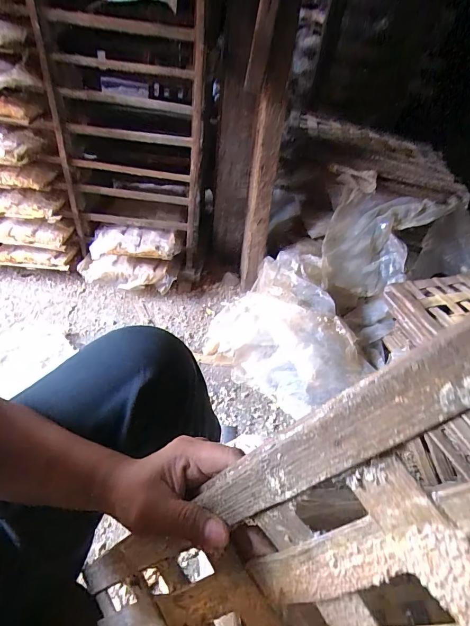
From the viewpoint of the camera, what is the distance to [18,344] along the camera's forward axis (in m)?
1.068

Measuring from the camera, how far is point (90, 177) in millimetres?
1083

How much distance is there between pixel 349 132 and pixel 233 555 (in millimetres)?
1301

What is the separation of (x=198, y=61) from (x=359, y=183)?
55.1 cm

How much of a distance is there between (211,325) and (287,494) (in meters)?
0.955

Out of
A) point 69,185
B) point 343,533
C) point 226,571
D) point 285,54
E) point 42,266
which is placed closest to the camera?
point 343,533

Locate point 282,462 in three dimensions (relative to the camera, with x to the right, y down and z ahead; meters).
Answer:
(0.025, 0.078, 0.192)

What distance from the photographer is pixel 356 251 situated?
47.72 inches

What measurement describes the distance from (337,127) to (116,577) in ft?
4.361

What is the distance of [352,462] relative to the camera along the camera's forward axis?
16.8cm

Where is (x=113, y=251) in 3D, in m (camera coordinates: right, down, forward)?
(-0.366, -0.186, 1.119)

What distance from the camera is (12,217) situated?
1065 mm

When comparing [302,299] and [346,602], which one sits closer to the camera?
[346,602]

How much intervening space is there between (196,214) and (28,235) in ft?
1.646

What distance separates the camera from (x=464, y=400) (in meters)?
0.134

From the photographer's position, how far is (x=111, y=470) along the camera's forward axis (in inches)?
11.62

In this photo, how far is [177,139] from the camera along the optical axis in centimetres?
97.4

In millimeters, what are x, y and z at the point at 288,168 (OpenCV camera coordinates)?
(156, -425, 1092)

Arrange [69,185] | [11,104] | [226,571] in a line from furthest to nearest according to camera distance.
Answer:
1. [69,185]
2. [11,104]
3. [226,571]

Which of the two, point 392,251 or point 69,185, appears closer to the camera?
point 69,185

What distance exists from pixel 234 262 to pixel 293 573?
1124 mm

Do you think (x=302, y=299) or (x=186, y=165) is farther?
(x=186, y=165)

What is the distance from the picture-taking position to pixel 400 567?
0.173m
